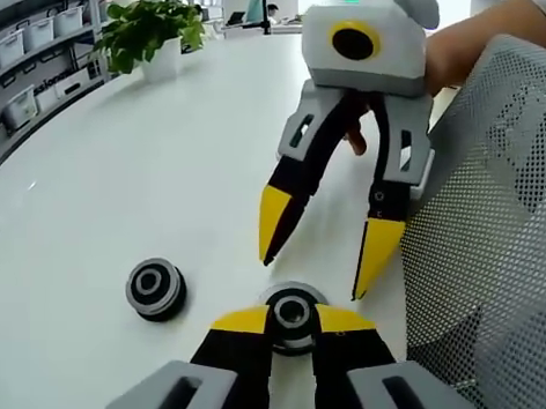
- what is distance between the surface at (244, 235) and the surface at (177, 351)
In cm, please. Digits only.
= 10.2
- Which is further off, the surface at (245, 136) or the surface at (442, 224)?
= surface at (245, 136)
- What's the depth to the surface at (309, 262) (cm)? Digits only.
= 16.8
- In terms of depth, which comes first from the camera: the surface at (177, 351) or the surface at (244, 235)?
= surface at (177, 351)
